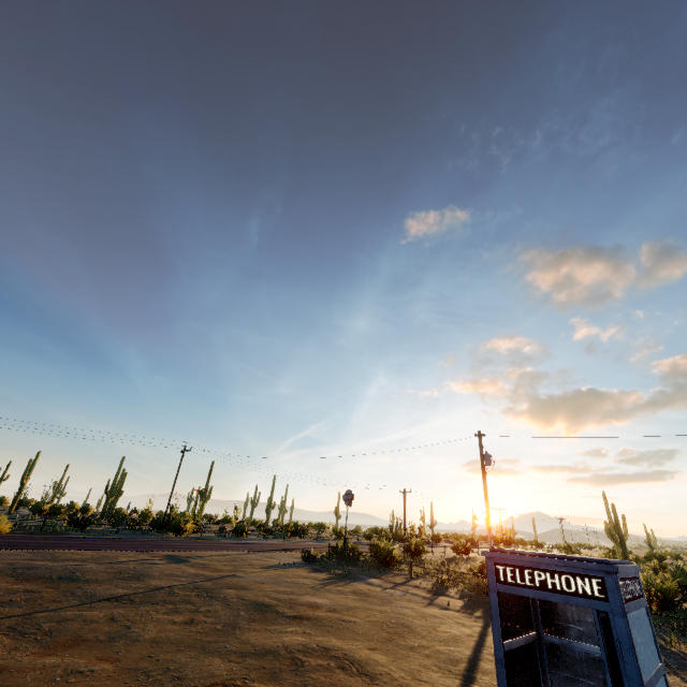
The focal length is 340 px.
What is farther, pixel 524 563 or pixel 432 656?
pixel 432 656

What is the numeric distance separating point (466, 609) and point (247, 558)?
13594 mm

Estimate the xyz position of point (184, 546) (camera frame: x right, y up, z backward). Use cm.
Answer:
(-1093, -1394, -2355)

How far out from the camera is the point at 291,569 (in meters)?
19.0

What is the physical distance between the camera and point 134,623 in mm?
8969

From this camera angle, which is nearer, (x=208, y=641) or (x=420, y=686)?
(x=420, y=686)

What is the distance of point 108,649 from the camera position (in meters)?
7.43

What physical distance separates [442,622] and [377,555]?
13094 millimetres

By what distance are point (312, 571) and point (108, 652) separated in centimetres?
1374

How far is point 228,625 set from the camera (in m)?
9.48

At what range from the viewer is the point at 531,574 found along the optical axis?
2.88 metres

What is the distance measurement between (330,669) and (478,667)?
366 centimetres

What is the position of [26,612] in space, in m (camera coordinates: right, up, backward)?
(-8.51, -7.22, -9.22)

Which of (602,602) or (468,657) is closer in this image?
(602,602)

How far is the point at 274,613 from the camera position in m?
10.8

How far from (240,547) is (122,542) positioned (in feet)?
26.0

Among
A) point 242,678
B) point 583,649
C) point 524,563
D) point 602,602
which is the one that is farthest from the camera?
point 242,678

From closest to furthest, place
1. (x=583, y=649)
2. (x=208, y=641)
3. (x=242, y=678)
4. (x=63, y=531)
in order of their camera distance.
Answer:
(x=583, y=649) < (x=242, y=678) < (x=208, y=641) < (x=63, y=531)

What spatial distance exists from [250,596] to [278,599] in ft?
3.33

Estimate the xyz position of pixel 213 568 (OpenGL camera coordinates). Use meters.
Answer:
(-6.53, -11.25, -17.19)

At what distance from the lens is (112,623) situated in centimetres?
888

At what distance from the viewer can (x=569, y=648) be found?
324cm

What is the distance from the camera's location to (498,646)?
2.85 metres
